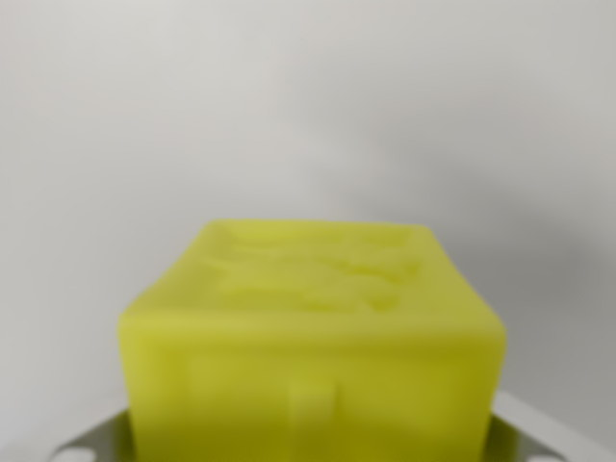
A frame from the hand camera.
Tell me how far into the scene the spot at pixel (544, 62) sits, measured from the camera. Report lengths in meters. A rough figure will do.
0.23

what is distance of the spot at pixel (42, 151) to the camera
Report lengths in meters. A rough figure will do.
0.25

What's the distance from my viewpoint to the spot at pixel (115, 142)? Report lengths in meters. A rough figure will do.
0.25

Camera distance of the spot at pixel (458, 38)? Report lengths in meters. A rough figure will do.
0.23

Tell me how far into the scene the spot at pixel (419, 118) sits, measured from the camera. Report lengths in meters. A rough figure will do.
0.24

